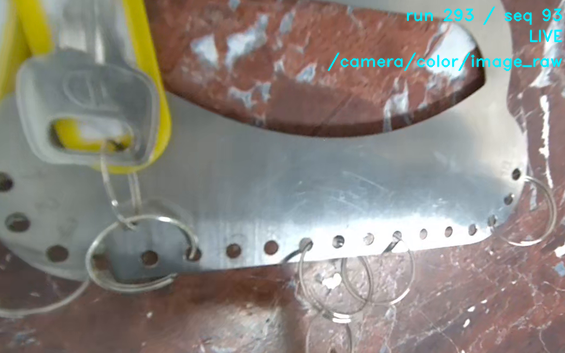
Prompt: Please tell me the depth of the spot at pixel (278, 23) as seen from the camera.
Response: It's 9.5 cm away.

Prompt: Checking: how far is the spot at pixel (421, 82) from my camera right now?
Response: It's about 10.7 cm away.

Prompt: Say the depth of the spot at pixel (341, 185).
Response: It's 10.4 cm away.

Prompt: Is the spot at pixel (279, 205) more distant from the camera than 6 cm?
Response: yep

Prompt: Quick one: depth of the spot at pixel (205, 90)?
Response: 9.5 cm, roughly.

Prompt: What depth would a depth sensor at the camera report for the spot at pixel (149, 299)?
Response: That's 10.5 cm.

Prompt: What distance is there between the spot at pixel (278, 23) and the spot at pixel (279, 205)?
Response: It's about 4.4 cm.

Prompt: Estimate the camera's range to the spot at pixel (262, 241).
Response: Around 10.1 cm.

